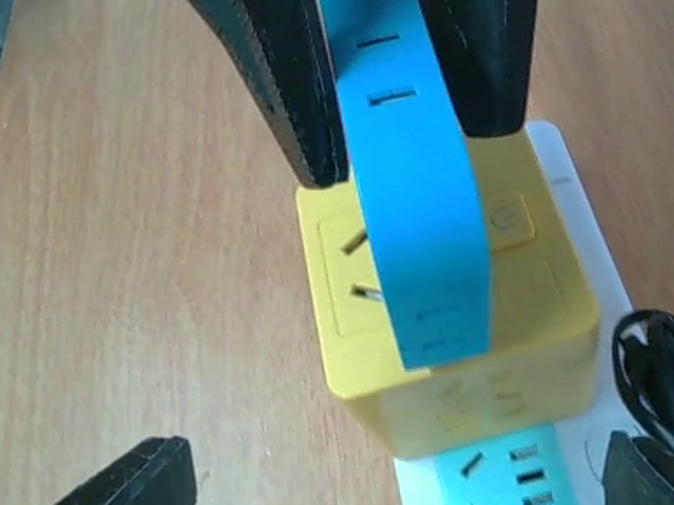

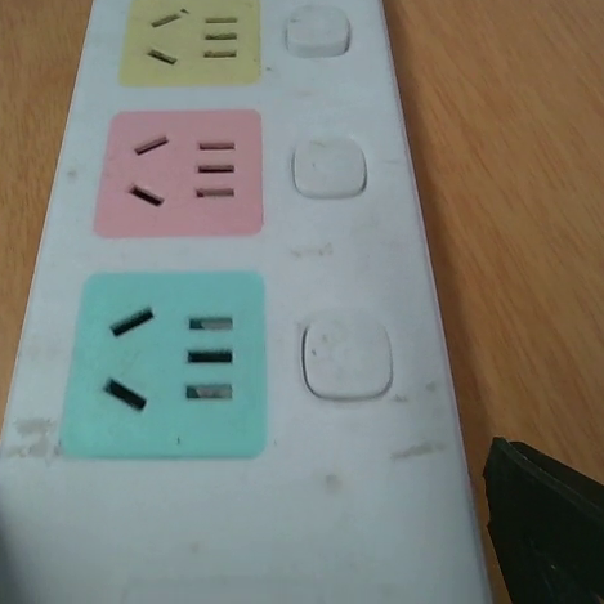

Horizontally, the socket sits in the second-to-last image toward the right.
